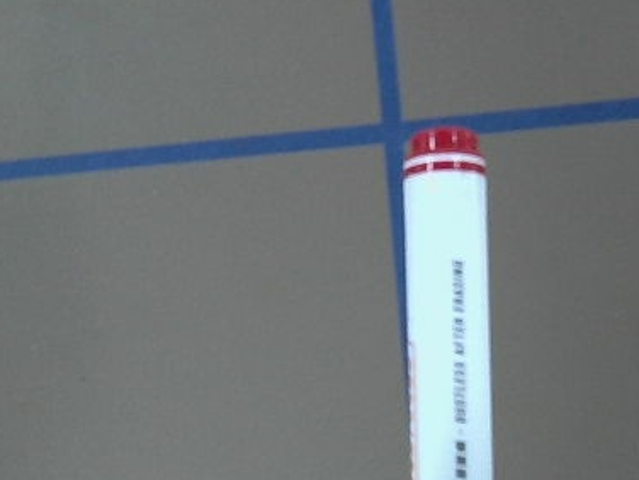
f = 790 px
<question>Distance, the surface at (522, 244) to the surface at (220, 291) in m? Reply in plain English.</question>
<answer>The distance from the surface at (522, 244) to the surface at (220, 291) is 0.151 meters.</answer>
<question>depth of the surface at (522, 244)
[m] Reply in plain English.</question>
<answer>The scene depth at the surface at (522, 244) is 0.369 meters.</answer>
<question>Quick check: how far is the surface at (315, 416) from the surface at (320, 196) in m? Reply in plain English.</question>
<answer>In the real scene, the surface at (315, 416) and the surface at (320, 196) are separated by 0.108 meters, point to point.</answer>
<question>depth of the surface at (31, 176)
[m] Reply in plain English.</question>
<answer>The photo places the surface at (31, 176) at a depth of 0.424 meters.</answer>
